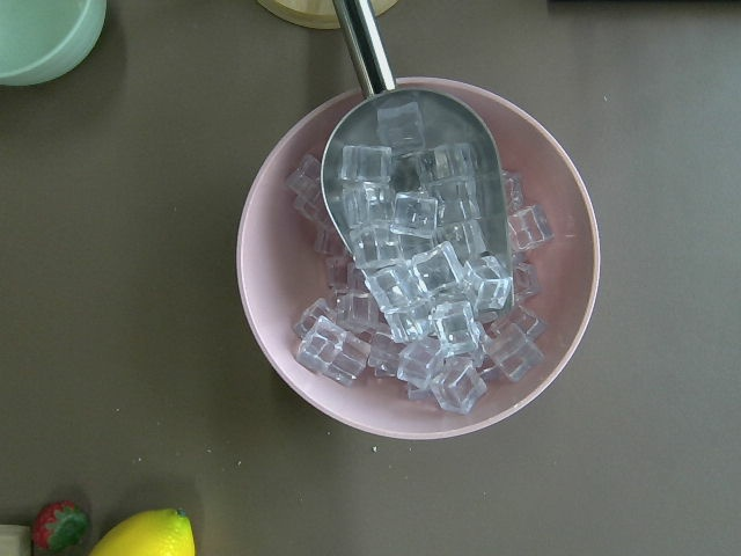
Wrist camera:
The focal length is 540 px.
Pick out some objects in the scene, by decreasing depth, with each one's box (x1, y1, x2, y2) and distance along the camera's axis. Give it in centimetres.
1. light green bowl: [0, 0, 107, 86]; 39.8 cm
2. red strawberry: [32, 500, 89, 553]; 36.9 cm
3. clear ice cube: [293, 298, 337, 338]; 34.1 cm
4. clear ice cube: [508, 205, 553, 251]; 33.5 cm
5. pink bowl: [237, 78, 600, 439]; 33.4 cm
6. clear ice cube: [483, 323, 544, 382]; 30.9 cm
7. clear ice cube: [397, 337, 445, 389]; 30.7 cm
8. clear ice cube: [430, 357, 487, 415]; 30.5 cm
9. clear ice cube: [350, 224, 403, 270]; 30.5 cm
10. clear ice cube: [342, 182, 394, 228]; 30.5 cm
11. clear ice cube: [384, 301, 432, 343]; 30.4 cm
12. clear ice cube: [366, 263, 424, 312]; 30.3 cm
13. clear ice cube: [339, 145, 391, 183]; 30.3 cm
14. clear ice cube: [376, 102, 425, 155]; 30.2 cm
15. clear ice cube: [435, 220, 486, 262]; 30.1 cm
16. clear ice cube: [390, 192, 438, 239]; 30.1 cm
17. clear ice cube: [431, 301, 479, 357]; 30.0 cm
18. clear ice cube: [411, 241, 463, 295]; 29.7 cm
19. metal ice scoop: [322, 0, 512, 277]; 29.0 cm

